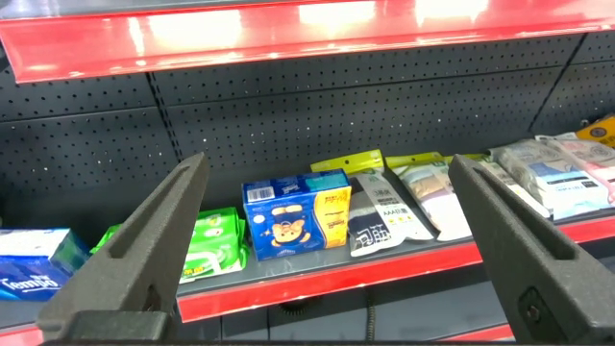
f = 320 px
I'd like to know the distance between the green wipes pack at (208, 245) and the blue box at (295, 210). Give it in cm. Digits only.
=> 13.8
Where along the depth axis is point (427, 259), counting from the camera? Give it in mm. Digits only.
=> 553
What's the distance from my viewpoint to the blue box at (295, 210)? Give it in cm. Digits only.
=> 47.2
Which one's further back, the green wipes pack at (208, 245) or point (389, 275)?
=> point (389, 275)
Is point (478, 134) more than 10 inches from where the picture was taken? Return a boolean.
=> True
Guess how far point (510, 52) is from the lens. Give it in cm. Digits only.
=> 62.3
